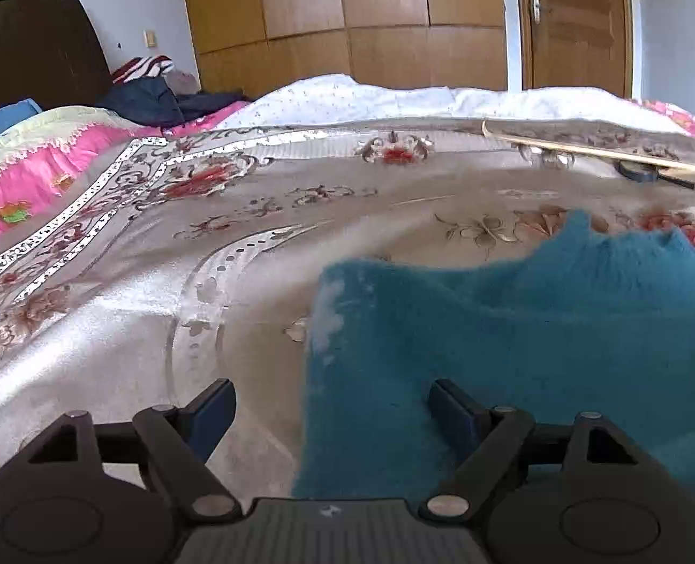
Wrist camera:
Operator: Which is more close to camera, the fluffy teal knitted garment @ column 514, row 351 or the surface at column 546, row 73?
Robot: The fluffy teal knitted garment @ column 514, row 351
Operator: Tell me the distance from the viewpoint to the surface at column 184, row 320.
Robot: 23.2 centimeters
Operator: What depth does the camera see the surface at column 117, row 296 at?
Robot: 24.2 centimeters
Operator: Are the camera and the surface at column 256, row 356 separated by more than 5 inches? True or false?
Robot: True
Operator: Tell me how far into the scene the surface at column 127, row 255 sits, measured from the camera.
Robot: 32.8 centimeters
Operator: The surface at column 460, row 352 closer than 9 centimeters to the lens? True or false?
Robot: False
